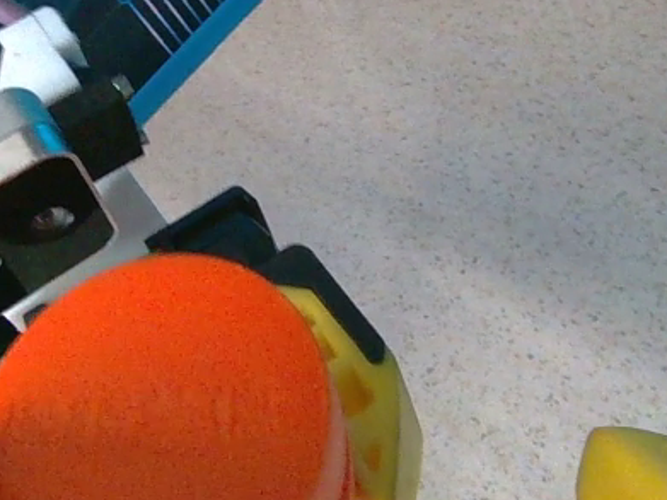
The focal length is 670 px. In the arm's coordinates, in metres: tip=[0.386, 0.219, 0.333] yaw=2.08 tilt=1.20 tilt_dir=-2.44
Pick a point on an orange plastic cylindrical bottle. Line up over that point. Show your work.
Orange plastic cylindrical bottle: at (161, 473)
Spot straight below the gripper: (278, 463)
Error right in the picture ≈ -0.008 m
Error up in the picture ≈ -0.006 m
Picture right, in the arm's axes = (cos(yaw), sin(yaw)) = (cos(2.08), sin(2.08)) = (-0.487, 0.873)
Picture up, in the arm's axes = (-sin(yaw), cos(yaw)) = (-0.873, -0.487)
Move = error right * picture right + error up * picture up = -0.008 * (-0.487, 0.873) + (-0.006) * (-0.873, -0.487) = (0.009, -0.004) m
New position = tip + move = (0.386, 0.219) + (0.009, -0.004) = (0.395, 0.215) m
Length of the move = sqrt(0.009^2 + (-0.004)^2) = 0.010 m
Lined up to begin with (within 0.02 m)? 0.010 < 0.02, so yes
